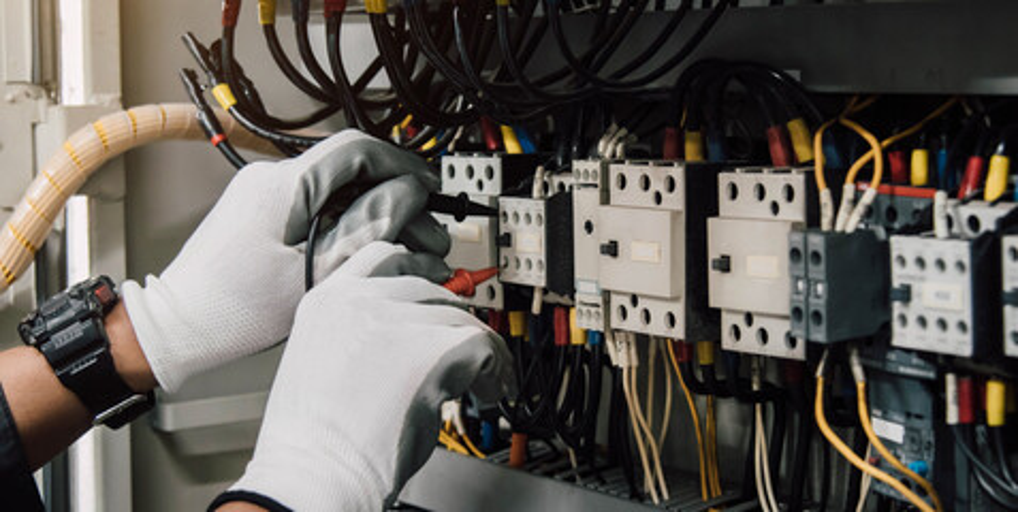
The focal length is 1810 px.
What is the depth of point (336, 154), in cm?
95.5
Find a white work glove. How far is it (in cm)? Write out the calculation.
Position in the image: (269, 250)
Opposite edges: (141, 344), (415, 156)
Apparent size = sqrt((415 - 141)**2 + (344 - 156)**2) = 332 px
True size ~ 17.9 cm
Depth = focal length * true size / apparent size = 1810 * 17.9 / 332 = 97.6 cm
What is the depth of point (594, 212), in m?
1.010
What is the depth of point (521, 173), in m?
1.087
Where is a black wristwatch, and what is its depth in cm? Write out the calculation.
Position in the image: (84, 350)
Opposite edges: (56, 295), (122, 425)
Apparent size = sqrt((122 - 56)**2 + (425 - 295)**2) = 146 px
True size ~ 8.1 cm
Depth = focal length * true size / apparent size = 1810 * 8.1 / 146 = 100.4 cm
